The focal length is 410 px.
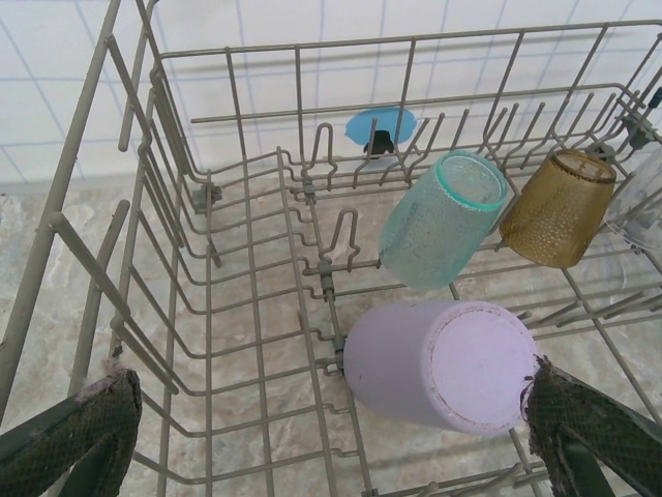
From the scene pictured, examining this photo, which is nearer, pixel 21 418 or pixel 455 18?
pixel 21 418

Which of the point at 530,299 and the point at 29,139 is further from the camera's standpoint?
the point at 29,139

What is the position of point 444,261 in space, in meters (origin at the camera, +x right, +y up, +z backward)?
(0.087, -0.008, -0.308)

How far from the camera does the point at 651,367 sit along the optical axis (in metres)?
0.350

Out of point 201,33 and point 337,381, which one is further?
point 201,33

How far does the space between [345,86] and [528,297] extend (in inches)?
11.80

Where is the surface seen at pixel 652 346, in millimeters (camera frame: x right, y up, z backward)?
(291, -86, -362)

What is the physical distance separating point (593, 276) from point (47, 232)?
455 mm

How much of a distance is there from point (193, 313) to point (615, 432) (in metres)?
0.326

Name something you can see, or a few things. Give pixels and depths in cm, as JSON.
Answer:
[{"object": "lavender cup", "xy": [445, 362], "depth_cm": 18.3}, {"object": "teal cup", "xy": [442, 220], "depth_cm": 28.3}, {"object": "amber cup", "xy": [559, 207], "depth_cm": 31.6}]

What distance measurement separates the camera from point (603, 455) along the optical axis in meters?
0.070

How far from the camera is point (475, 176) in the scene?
28.7 cm

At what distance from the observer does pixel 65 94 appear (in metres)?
0.429

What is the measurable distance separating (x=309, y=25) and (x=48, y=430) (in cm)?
42.7

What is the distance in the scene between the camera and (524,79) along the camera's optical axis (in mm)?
481

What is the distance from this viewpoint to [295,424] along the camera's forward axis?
318 millimetres

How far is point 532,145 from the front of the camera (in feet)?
1.689

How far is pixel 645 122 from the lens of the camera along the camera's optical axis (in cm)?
43.0
